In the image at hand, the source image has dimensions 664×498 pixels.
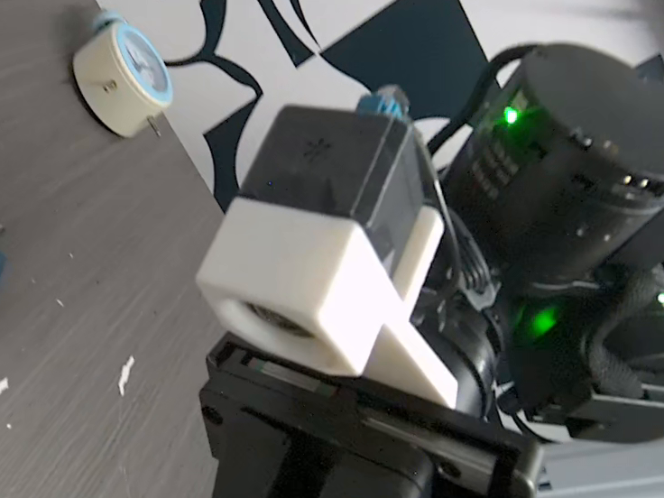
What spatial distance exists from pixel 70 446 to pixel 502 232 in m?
0.282

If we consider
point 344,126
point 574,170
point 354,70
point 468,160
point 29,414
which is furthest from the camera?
point 354,70

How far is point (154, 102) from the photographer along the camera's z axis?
52.0 centimetres

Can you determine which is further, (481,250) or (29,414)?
(29,414)

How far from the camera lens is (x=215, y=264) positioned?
0.121 meters

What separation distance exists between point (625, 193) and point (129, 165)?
0.442 metres

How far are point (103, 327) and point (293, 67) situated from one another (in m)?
0.366

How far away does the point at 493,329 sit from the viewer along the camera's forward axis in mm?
230

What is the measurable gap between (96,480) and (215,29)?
0.479 meters

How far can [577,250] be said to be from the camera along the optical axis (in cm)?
21.0

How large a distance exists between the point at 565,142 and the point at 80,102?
0.436 meters

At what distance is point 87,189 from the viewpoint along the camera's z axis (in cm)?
47.2

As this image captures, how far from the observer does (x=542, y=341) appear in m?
0.261

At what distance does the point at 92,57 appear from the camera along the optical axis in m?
0.502

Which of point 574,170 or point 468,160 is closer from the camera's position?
point 574,170

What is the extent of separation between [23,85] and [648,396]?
0.440 metres

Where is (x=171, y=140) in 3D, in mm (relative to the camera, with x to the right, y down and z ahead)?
(-173, -109, 633)

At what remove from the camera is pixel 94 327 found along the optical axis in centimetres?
41.2

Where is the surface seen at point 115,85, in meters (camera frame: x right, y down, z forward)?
(-0.186, -0.132, 0.499)

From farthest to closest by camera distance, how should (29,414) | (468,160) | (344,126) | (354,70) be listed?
1. (354,70)
2. (29,414)
3. (468,160)
4. (344,126)

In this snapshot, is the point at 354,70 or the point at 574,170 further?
the point at 354,70

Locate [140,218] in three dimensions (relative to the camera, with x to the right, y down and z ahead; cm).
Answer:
(-17.3, -2.6, 52.3)

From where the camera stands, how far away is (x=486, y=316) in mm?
227
